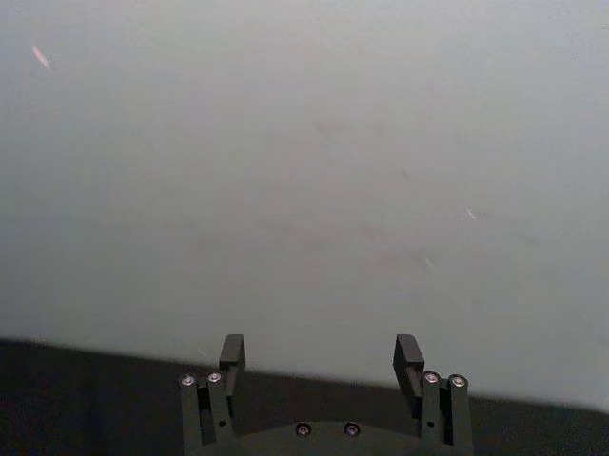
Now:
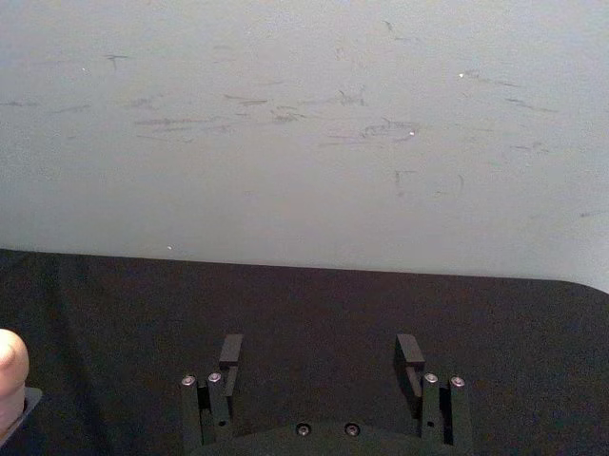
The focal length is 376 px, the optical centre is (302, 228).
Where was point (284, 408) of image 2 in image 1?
out of view
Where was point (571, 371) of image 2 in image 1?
out of view
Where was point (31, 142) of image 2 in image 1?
[91, 254]
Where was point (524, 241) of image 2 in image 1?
[545, 365]
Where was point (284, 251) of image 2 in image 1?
[308, 362]
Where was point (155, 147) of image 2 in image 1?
[196, 264]
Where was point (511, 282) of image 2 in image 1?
[535, 407]
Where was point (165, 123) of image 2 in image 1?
[207, 244]
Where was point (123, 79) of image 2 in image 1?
[175, 208]
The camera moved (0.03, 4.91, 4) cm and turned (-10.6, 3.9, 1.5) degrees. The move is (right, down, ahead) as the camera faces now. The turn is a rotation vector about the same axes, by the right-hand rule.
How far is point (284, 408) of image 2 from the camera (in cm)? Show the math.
Match in image 1: out of view, so can't triangulate
Estimated depth ≈ 26.9 cm
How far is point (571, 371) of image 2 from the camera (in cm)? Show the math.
Match in image 1: out of view, so can't triangulate
Estimated depth ≈ 29.6 cm
